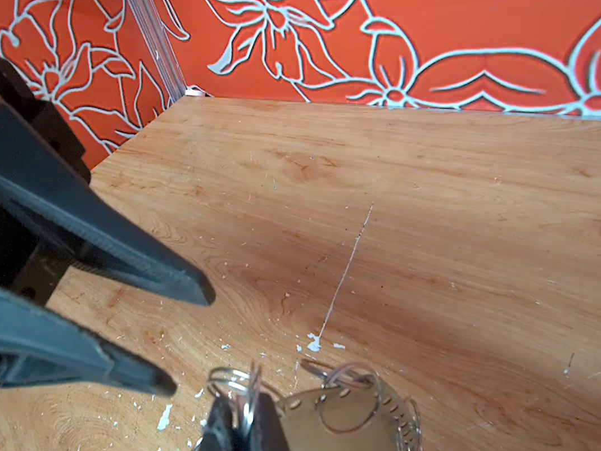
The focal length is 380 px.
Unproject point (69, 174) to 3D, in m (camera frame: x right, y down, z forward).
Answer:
(-0.064, -0.013, 0.095)

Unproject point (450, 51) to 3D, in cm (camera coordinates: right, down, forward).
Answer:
(19.3, -21.8, 52.3)

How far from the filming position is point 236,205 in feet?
1.643

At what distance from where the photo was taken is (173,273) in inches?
3.70

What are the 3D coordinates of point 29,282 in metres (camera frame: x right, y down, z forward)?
(-0.100, 0.020, 0.127)

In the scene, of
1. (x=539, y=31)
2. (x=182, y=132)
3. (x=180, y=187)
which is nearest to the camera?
(x=539, y=31)

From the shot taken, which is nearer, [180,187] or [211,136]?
[180,187]

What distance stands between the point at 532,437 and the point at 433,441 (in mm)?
58

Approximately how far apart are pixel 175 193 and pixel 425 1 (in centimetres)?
41.9

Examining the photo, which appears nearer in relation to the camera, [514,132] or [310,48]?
[514,132]

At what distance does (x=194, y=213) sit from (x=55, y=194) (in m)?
0.428

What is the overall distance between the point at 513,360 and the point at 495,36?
1.201 ft

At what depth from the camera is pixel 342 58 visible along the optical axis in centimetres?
60.6

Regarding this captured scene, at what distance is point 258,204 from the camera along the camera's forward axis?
0.494 metres

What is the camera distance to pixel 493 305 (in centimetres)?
33.7

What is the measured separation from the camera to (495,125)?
19.53 inches

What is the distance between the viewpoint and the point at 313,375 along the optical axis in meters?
0.323

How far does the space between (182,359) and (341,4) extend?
0.496 m

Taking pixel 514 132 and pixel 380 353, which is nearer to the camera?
pixel 380 353

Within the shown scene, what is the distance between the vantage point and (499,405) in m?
0.287

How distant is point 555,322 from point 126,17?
83.0 cm

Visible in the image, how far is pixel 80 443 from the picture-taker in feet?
1.037

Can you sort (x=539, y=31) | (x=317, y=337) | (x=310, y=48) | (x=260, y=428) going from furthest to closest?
(x=310, y=48) → (x=539, y=31) → (x=317, y=337) → (x=260, y=428)
